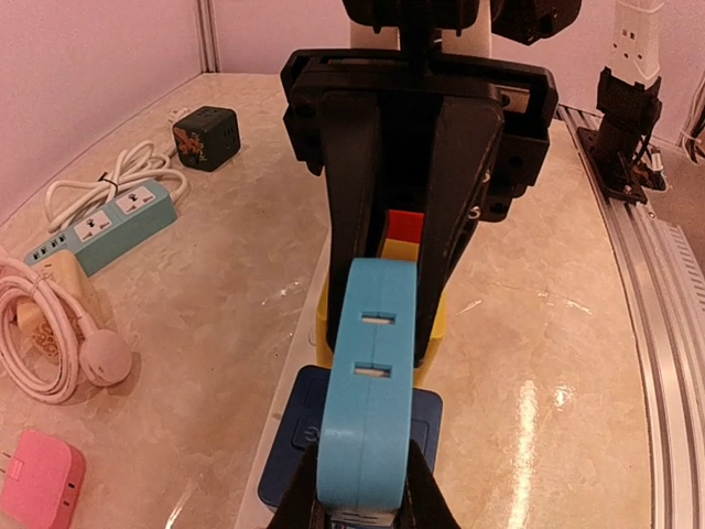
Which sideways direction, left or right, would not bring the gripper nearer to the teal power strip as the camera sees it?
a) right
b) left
a)

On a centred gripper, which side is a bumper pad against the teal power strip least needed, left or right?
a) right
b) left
a)

